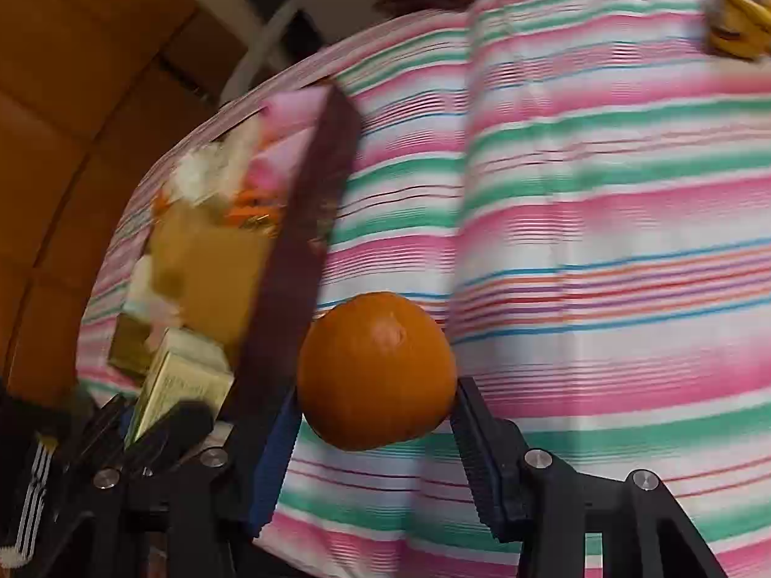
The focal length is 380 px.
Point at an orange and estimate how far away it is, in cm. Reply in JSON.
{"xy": [377, 374], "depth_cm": 9.9}
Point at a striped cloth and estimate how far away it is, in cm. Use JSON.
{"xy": [630, 222], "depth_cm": 16.2}
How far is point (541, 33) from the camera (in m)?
0.250
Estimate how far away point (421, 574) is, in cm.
14.7
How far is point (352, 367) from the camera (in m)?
0.100
